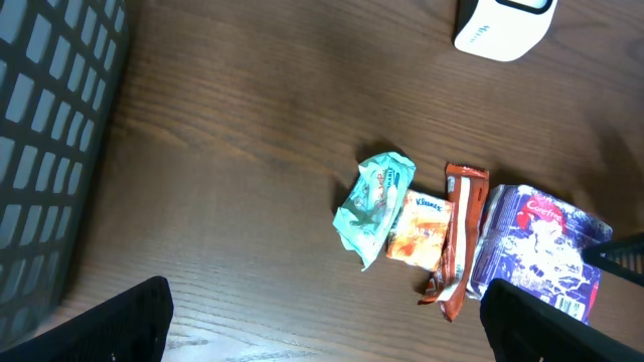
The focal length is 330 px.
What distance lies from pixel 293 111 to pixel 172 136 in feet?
0.413

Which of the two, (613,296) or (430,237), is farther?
(613,296)

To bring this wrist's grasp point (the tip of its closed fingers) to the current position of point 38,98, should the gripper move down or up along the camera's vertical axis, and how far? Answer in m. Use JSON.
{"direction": "up", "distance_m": 0.086}

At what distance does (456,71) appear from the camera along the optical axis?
0.394m

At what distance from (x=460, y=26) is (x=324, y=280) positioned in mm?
325

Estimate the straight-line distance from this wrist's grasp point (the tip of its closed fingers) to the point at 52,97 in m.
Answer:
0.236

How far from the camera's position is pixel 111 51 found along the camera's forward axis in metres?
0.290

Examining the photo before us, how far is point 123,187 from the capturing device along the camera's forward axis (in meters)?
0.315

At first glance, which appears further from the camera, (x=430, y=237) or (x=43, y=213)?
(x=430, y=237)

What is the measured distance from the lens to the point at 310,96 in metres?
0.359

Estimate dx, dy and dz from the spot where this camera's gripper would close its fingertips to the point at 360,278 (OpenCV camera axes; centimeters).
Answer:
(3.9, 6.8, 25.0)

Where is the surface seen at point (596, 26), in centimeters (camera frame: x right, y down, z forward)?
(37.0, -21.2, 44.1)

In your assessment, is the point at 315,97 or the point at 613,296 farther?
the point at 613,296

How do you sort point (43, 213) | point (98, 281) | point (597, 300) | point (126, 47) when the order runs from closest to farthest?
point (43, 213) < point (98, 281) < point (126, 47) < point (597, 300)

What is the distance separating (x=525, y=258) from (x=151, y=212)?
1.200 ft

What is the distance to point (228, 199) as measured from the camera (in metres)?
0.331

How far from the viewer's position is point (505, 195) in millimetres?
337

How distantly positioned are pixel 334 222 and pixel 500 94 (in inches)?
10.62

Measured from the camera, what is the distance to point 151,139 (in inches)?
12.78

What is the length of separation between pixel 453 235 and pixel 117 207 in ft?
1.092

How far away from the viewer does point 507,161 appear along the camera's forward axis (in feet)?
1.286

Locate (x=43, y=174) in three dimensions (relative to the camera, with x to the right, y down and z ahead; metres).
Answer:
(-0.195, -0.005, 0.224)

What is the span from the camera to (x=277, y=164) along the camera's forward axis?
1.128ft

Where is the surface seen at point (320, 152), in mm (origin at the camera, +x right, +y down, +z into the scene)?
(-5, -32, 353)

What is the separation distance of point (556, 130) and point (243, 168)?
0.389 m

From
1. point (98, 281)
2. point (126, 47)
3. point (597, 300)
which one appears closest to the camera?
point (98, 281)

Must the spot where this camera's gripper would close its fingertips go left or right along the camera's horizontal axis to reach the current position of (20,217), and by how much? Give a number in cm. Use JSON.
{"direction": "left", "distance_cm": 19.4}
